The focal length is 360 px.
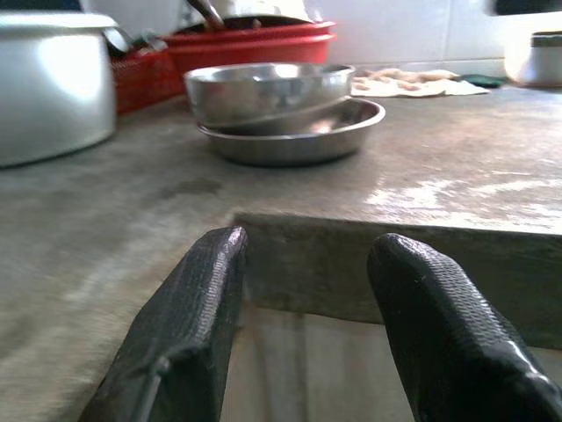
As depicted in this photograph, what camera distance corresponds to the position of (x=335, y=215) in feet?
0.696

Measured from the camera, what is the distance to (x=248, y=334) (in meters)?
0.263

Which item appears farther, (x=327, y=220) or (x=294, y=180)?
(x=294, y=180)

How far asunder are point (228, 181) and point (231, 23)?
0.281 metres

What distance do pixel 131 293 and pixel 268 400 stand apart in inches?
8.72

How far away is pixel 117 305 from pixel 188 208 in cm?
9.3

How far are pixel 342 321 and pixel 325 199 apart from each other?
0.092 meters

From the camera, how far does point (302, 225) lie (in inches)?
8.44

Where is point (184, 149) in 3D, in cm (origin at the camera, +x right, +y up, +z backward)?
(-10.4, 6.1, -36.4)

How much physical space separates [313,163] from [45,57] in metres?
0.255

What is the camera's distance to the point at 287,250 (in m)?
0.224

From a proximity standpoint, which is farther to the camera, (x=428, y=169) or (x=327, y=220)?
(x=428, y=169)

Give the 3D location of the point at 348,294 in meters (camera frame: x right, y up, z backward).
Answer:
(0.040, -0.055, -0.229)

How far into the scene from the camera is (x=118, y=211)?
0.774 ft

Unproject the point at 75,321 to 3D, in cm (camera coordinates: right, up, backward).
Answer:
(-8.5, -4.5, -14.3)

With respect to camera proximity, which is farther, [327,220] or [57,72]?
[57,72]

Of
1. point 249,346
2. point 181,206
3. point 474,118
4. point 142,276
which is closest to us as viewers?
point 142,276

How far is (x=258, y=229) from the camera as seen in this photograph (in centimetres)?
22.2

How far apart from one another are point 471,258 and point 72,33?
0.375 meters

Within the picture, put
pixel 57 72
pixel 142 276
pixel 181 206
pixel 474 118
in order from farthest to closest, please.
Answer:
pixel 474 118 → pixel 57 72 → pixel 181 206 → pixel 142 276

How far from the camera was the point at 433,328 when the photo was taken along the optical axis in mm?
64

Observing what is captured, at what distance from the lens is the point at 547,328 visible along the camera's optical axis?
0.201 meters

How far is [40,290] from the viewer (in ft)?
0.531
